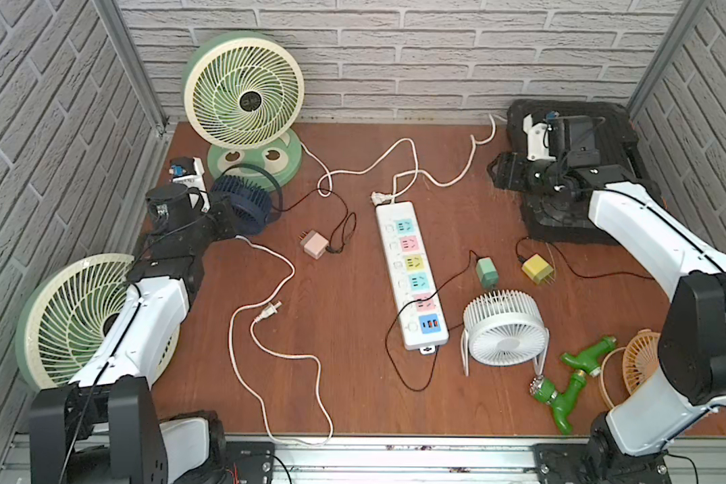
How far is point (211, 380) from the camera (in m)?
0.85
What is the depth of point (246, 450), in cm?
76.8
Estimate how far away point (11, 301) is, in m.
0.77
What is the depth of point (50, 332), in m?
0.70
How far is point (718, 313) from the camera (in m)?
0.46
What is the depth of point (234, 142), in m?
0.98
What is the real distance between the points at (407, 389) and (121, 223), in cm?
71.4
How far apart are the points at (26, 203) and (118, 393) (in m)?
0.52
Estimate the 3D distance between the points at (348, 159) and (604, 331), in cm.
63.0
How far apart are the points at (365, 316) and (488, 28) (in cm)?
65.5
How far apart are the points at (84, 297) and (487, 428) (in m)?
0.67
